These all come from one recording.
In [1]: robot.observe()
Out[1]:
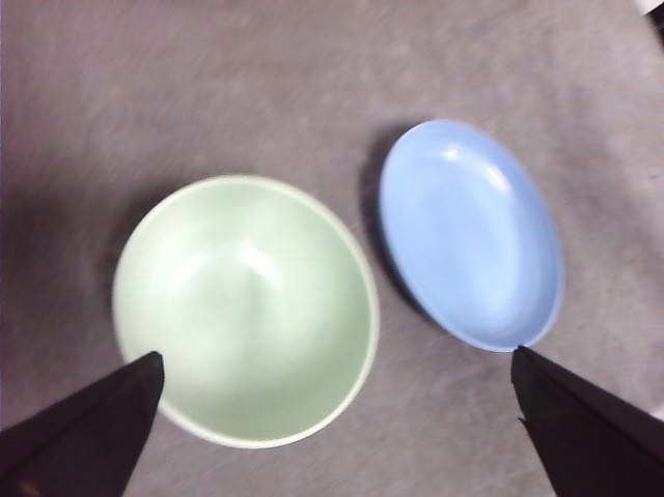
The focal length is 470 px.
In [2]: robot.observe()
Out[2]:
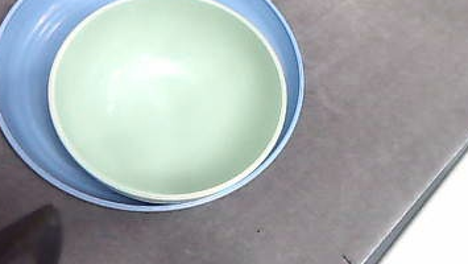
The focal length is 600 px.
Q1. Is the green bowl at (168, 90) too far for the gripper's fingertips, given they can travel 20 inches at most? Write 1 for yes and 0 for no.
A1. 0

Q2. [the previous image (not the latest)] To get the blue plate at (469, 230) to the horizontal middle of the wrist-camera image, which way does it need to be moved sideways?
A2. left

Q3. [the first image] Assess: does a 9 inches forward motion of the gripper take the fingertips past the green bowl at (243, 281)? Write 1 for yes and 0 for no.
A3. 1

